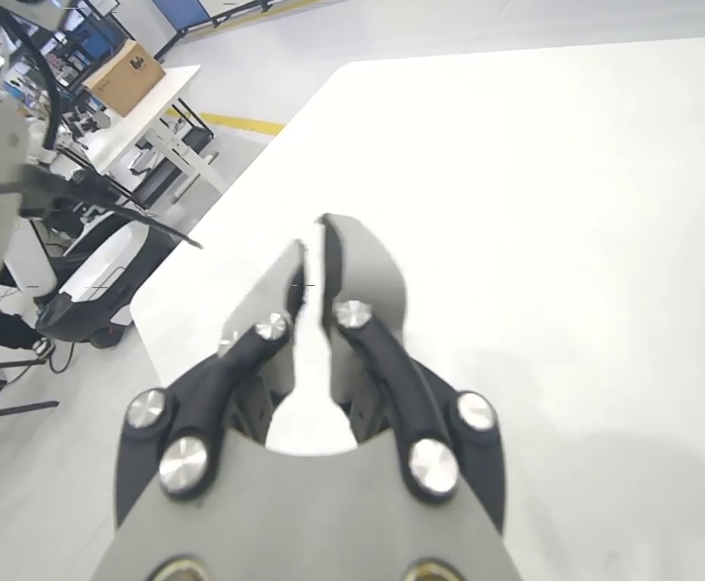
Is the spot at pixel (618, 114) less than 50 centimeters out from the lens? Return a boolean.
True

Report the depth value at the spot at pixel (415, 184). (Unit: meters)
0.360

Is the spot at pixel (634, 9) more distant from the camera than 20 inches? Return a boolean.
True

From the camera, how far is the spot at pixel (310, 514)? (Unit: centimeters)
5.9

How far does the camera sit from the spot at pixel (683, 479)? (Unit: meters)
0.202

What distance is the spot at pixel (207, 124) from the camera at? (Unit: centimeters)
230.9

